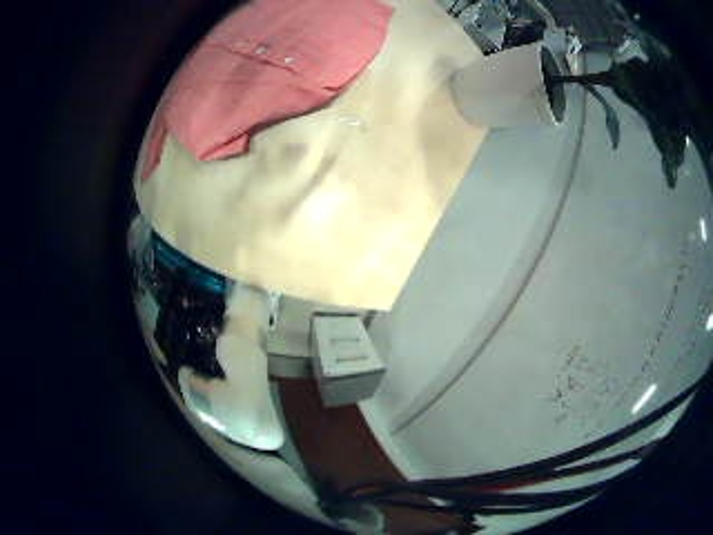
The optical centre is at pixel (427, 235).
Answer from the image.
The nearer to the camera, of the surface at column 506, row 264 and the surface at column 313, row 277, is the surface at column 313, row 277.
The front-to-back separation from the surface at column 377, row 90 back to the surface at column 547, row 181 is 16.8 in.
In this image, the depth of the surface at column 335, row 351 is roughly 32.0 in.
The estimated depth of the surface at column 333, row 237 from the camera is 11.4 in.
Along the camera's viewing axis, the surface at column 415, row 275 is 40.7 in out.
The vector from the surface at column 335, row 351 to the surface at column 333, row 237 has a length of 37.9 in.
